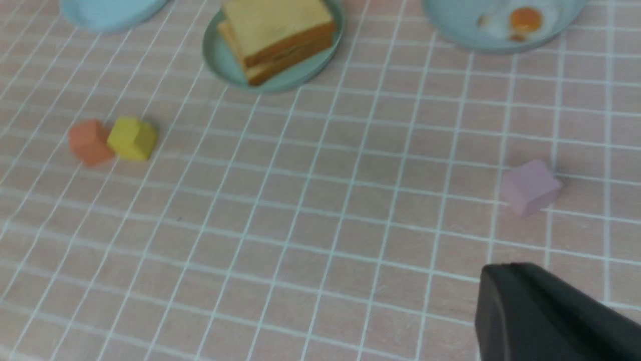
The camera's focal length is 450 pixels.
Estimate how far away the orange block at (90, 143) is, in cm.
52.2
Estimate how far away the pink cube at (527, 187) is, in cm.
39.1
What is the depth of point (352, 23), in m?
0.596
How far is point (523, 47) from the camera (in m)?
0.514
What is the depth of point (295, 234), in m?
0.464
